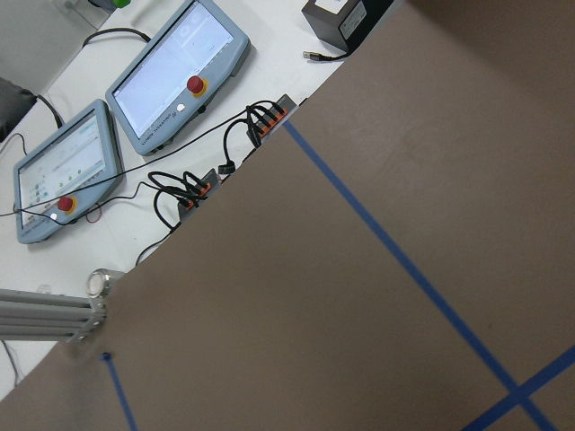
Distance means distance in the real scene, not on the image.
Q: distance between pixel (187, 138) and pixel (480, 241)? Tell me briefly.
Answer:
distance from pixel (187, 138) to pixel (480, 241) is roughly 52.5 cm
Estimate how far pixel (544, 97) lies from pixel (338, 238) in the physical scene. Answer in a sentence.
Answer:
The actual distance between pixel (338, 238) and pixel (544, 97) is close to 25.7 cm.
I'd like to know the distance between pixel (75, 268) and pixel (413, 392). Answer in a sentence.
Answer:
Pixel (413, 392) lies at a distance from pixel (75, 268) of about 65.4 cm.
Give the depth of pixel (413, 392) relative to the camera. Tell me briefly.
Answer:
The depth at pixel (413, 392) is 39.9 cm.
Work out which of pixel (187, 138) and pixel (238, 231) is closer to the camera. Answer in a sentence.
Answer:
Comparing pixel (187, 138) with pixel (238, 231), the nearer to the camera is pixel (238, 231).
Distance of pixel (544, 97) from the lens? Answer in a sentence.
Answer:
Seen from the camera, pixel (544, 97) lies at a depth of 42.3 cm.
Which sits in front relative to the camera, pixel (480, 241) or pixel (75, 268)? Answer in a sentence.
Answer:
Weighing pixel (480, 241) against pixel (75, 268) for camera distance, the nearer is pixel (480, 241).
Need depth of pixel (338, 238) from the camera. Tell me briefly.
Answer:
Pixel (338, 238) sits 47.4 cm from the camera.
